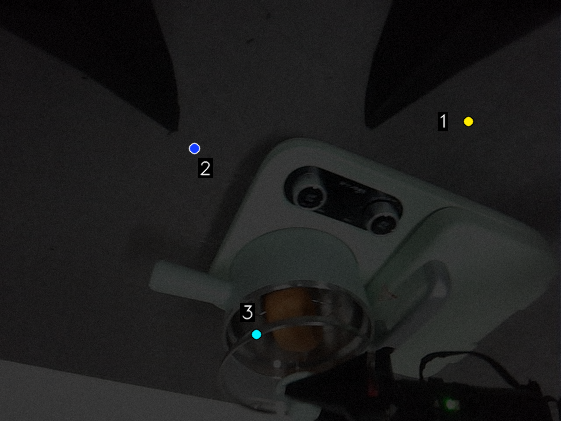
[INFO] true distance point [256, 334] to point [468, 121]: 311 millimetres
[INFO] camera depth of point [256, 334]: 385 millimetres
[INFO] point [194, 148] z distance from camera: 432 millimetres
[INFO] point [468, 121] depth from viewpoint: 420 millimetres
